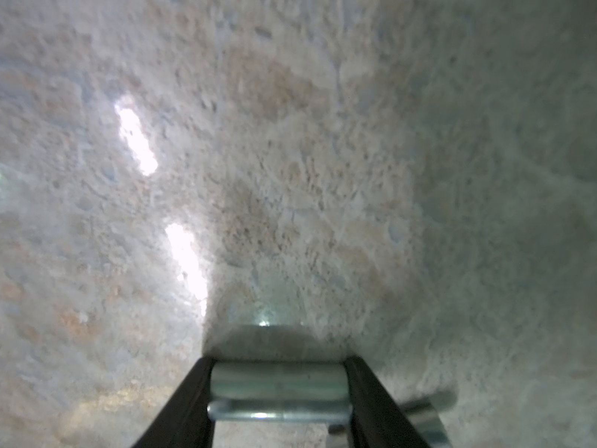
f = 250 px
distance the spot at 483,200 and the spot at 239,348
a: 8.6cm
b: 4.1cm

a

Estimate depth: the spot at 238,337.
a: 39.4cm
b: 18.3cm
c: 4.0cm
d: 8.5cm

d

depth of the spot at 239,348
a: 17.2cm
b: 8.7cm

b

Distance of the spot at 294,165 from the lens?
a: 6.3cm
b: 4.0cm

a

Length of the straight line joining the spot at 487,199 and the spot at 294,165?
a: 9.2cm
b: 5.1cm

b

